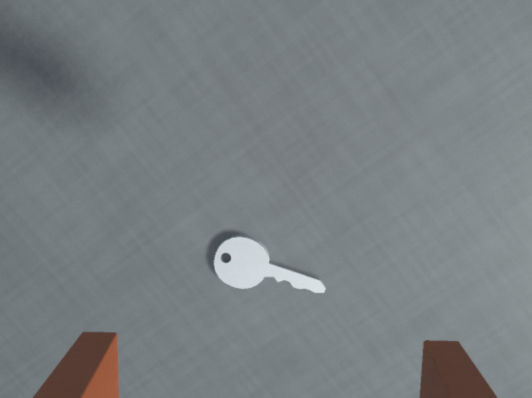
What's the offset between my fingertips and the surface at x=149, y=66, per axis of my own frame? Use inches. No need to be exact. Leave out the unit. Positive means left and up and forward. 2, 2, 4
Is the surface at x=438, y=314 located on the left relative to the gripper in this image? (Y/N) N
tcp to the key along the approach axis, how far
Use inches. No need to be exact. Leave out the unit. 4
Estimate depth: the surface at x=438, y=314. Use inches. No need to be exact. Leave out the unit. 9
